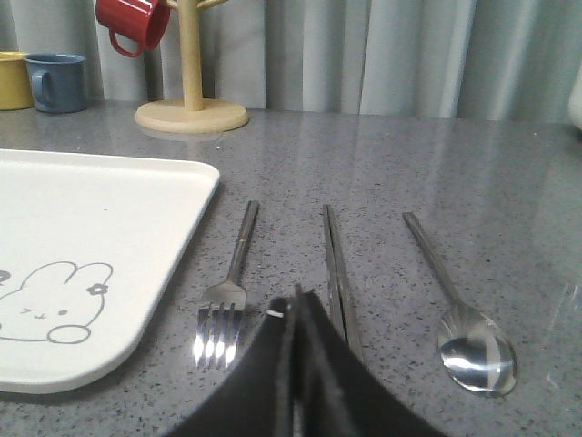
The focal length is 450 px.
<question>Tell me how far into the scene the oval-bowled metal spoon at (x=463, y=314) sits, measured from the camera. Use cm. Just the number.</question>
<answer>25.2</answer>
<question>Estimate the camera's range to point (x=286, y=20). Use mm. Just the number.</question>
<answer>647</answer>
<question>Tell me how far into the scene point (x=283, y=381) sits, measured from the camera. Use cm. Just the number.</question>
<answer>7.6</answer>
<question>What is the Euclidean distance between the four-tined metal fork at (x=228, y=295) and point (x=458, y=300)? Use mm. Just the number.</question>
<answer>135</answer>
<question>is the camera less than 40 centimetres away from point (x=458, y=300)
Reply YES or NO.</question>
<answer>YES</answer>
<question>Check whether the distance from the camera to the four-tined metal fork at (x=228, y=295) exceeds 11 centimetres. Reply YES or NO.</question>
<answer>YES</answer>
